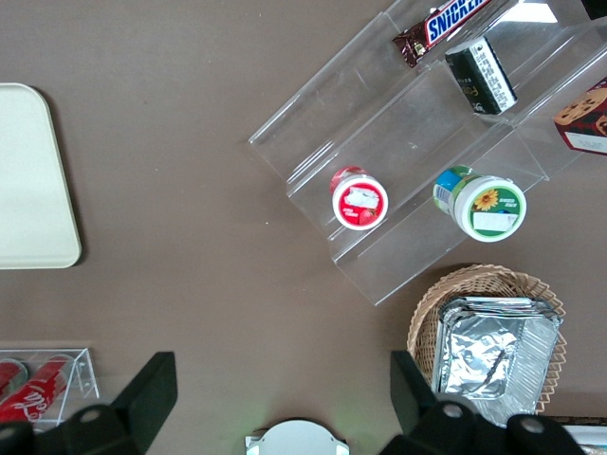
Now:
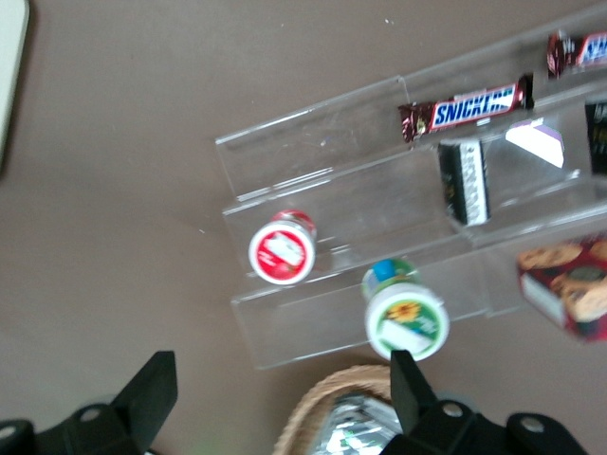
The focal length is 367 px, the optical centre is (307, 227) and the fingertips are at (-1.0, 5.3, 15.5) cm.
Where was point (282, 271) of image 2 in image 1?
[366, 217]
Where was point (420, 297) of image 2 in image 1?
[494, 183]
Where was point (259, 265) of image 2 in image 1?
[347, 221]
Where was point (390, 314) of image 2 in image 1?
[476, 207]
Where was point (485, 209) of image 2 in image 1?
[510, 92]
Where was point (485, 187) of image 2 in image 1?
[503, 73]
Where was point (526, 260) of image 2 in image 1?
[564, 118]
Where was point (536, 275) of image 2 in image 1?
[578, 126]
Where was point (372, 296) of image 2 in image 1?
[453, 201]
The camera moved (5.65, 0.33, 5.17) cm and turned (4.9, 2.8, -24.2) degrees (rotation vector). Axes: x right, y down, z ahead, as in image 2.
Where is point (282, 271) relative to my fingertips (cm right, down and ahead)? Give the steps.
In image 1: (366, 217)
Lens distortion: small
Corrected for the turn = (366, 217) rotated by (-4.9, -2.8, 24.2) degrees = (341, 269)
Shift in x = 341 - 282 = 59 px
Pixels from centre = 341 - 307 = 34 px
Depth = (focal length * move right - pixels from centre * move ahead) / shift = (367 * 5.65 - 34 * 5.17) / 59 = (2073.55 - 175.78) / 59 = 1897.77 / 59 = 32.2 cm
Right of the camera = (x - centre x) * depth / focal length = (282 - 307) * 32.2 / 367 = -2.2 cm
Down from the camera = (y - centre y) * depth / focal length = (271 - 227) * 32.2 / 367 = 3.9 cm
Offset = (right, down, depth) - fingertips = (-2.2, 3.9, 32.2) - (-1.0, 5.3, 15.5) = (-1.2, -1.4, 16.7) cm
Between the fingers? no
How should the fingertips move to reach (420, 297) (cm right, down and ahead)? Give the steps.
In image 1: (494, 183)
Lens distortion: small
Corrected for the turn = (494, 183) rotated by (-4.9, -2.8, 24.2) degrees = (468, 289)
Shift in x = 468 - 420 = 48 px
Pixels from centre = 468 - 307 = 161 px
Depth = (focal length * move right - pixels from centre * move ahead) / shift = (367 * 5.65 - 161 * 5.17) / 48 = (2073.55 - 832.37) / 48 = 1241.18 / 48 = 25.9 cm
Right of the camera = (x - centre x) * depth / focal length = (420 - 307) * 25.9 / 367 = 8.0 cm
Down from the camera = (y - centre y) * depth / focal length = (297 - 227) * 25.9 / 367 = 4.9 cm
Offset = (right, down, depth) - fingertips = (8.0, 4.9, 25.9) - (-1.0, 5.3, 15.5) = (9.0, -0.4, 10.4) cm
Between the fingers? no
